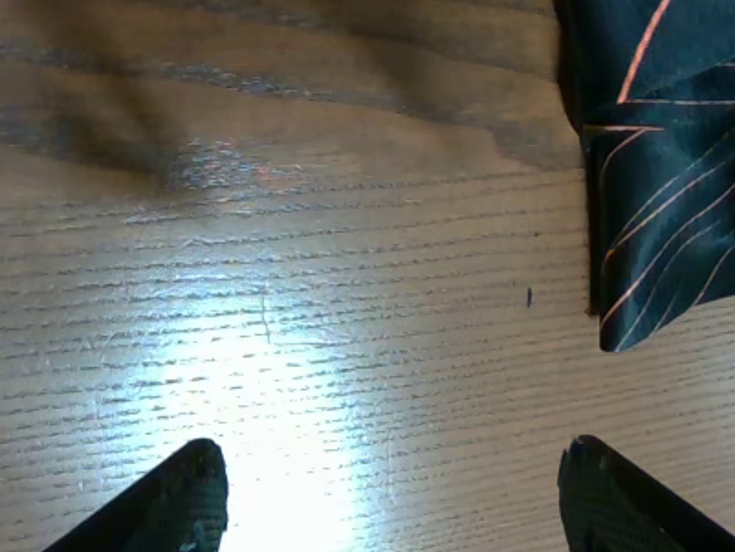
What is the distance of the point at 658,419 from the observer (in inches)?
7.88

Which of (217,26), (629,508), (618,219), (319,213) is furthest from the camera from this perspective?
(618,219)

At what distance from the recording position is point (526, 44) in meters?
0.138

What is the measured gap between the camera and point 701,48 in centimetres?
14.5

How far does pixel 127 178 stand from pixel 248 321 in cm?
4.3

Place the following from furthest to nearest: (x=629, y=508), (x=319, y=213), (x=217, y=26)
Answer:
1. (x=319, y=213)
2. (x=217, y=26)
3. (x=629, y=508)

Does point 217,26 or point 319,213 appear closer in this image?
point 217,26

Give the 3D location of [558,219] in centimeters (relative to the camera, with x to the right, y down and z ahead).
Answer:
(5.2, -1.5, 15.9)

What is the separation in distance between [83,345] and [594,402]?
148 millimetres

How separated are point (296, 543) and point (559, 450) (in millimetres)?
87

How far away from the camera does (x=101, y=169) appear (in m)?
0.124

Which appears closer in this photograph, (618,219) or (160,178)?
(160,178)

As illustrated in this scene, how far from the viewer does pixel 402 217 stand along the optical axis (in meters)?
0.146

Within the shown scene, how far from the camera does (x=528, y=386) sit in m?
0.178

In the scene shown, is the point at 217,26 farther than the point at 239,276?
No

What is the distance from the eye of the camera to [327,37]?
0.413 ft

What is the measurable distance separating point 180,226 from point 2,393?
0.054 m

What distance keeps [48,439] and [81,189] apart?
6.0 cm

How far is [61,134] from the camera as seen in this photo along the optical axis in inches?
4.69

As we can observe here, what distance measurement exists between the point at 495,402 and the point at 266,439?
0.067 m

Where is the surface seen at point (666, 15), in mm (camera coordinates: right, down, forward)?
(72, -63, 138)

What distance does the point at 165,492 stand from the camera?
7.4cm

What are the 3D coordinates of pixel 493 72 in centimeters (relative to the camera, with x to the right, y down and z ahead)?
(3.0, -4.8, 13.9)
